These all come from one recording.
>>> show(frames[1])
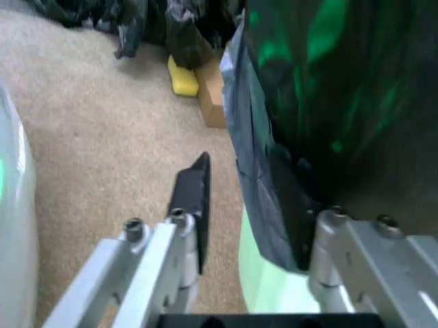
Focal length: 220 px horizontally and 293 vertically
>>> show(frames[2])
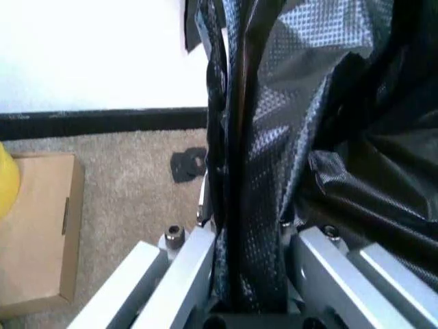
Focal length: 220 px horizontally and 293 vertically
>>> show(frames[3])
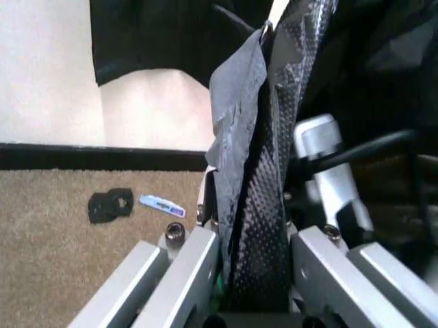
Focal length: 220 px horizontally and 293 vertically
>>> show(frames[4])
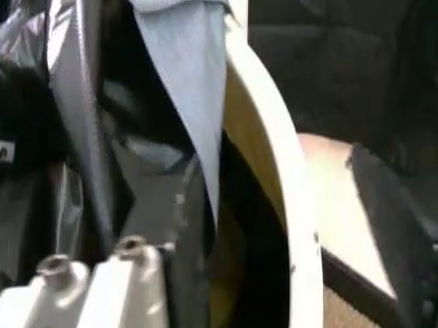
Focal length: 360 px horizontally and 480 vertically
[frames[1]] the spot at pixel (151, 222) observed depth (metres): 0.401
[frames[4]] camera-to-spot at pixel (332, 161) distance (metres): 0.496
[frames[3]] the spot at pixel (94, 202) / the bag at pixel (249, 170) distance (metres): 0.470
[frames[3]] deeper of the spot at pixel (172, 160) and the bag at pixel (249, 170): spot at pixel (172, 160)
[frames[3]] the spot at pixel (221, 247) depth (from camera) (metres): 0.093
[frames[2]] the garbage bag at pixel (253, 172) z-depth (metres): 0.082
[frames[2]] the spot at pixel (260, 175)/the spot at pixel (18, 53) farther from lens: spot at pixel (18, 53)
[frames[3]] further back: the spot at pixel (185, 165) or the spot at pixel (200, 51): spot at pixel (185, 165)
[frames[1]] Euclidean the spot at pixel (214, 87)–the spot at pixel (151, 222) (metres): 0.314
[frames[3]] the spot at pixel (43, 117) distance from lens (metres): 0.412
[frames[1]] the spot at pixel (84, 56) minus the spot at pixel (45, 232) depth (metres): 0.214
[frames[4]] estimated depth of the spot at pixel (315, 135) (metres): 0.471
